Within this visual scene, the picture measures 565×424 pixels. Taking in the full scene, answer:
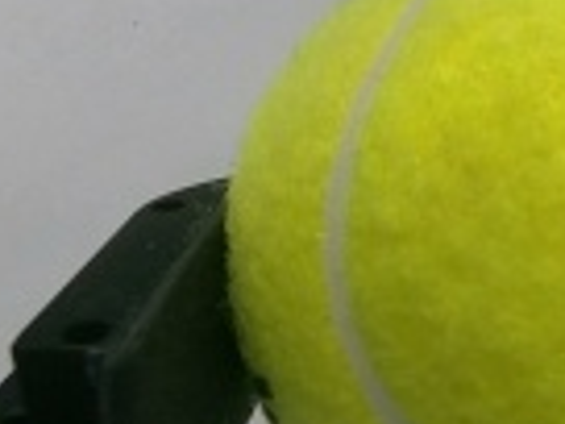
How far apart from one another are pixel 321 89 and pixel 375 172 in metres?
0.011

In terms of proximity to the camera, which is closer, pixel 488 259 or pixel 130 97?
pixel 488 259

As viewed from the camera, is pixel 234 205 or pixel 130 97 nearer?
pixel 234 205

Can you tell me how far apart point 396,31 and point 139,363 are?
0.036m

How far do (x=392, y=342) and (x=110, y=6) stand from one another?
19.9cm

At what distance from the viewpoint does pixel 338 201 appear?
80mm

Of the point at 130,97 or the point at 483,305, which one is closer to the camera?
the point at 483,305

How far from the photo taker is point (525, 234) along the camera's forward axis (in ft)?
0.236

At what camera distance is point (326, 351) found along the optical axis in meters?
0.082

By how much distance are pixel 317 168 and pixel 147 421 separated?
0.027 meters

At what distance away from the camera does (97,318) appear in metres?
0.084

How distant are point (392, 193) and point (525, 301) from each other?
0.048ft

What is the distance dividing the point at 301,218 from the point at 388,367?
1.6cm

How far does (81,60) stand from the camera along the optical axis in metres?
0.245

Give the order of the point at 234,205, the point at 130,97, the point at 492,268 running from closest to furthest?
the point at 492,268 → the point at 234,205 → the point at 130,97

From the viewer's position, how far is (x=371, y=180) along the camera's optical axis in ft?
0.256

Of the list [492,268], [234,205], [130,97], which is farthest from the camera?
[130,97]

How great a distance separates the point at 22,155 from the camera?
225 millimetres

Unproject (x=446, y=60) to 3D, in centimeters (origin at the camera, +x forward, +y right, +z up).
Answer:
(7.7, 1.4, 1.3)

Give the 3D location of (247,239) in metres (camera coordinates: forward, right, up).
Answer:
(0.092, -0.003, -0.003)

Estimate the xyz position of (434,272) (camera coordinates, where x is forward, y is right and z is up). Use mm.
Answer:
(75, 13, -5)

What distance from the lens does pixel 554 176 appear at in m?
0.071

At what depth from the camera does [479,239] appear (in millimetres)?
73
